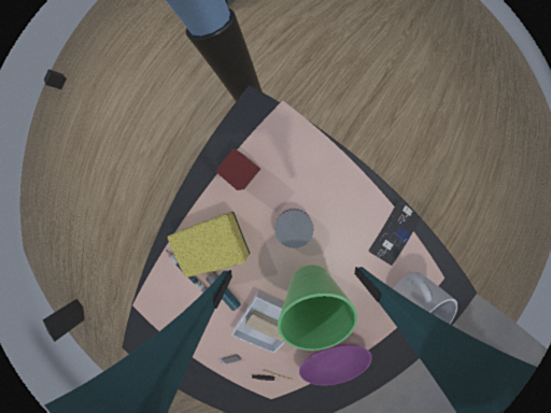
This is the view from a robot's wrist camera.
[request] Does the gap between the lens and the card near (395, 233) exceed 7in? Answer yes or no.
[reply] yes
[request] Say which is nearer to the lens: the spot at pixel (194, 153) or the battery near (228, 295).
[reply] the battery near (228, 295)
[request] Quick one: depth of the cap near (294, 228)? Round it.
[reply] 9in
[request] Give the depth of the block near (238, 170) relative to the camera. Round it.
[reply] 8in
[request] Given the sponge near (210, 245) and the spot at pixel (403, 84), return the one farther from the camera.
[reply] the spot at pixel (403, 84)
